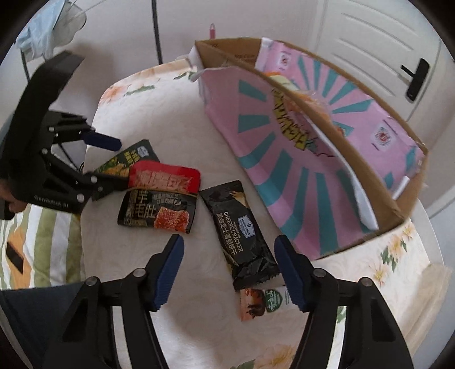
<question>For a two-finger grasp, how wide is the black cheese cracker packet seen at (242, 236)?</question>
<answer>Approx. 3.5 centimetres.</answer>
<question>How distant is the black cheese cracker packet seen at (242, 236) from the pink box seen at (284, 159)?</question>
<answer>Approx. 6.9 centimetres.</answer>
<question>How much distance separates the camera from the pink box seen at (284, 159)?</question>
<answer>Approx. 12.0 centimetres.</answer>
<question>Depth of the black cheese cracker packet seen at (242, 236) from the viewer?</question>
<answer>Approx. 14.0 centimetres.</answer>
